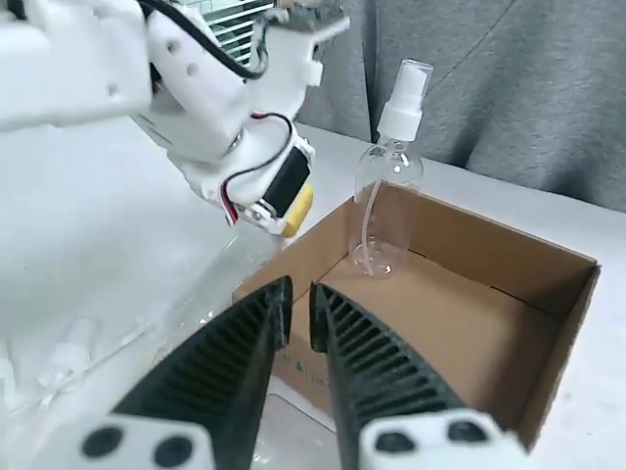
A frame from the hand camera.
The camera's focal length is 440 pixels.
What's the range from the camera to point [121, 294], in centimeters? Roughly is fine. Around 31 cm.
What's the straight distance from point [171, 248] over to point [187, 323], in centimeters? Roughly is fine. Around 8 cm.
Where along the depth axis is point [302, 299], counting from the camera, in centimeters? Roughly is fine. Around 32 cm.
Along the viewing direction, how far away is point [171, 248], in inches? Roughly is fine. Around 14 in.
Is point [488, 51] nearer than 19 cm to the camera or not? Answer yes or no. No.
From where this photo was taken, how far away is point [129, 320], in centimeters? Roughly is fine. Around 29 cm.
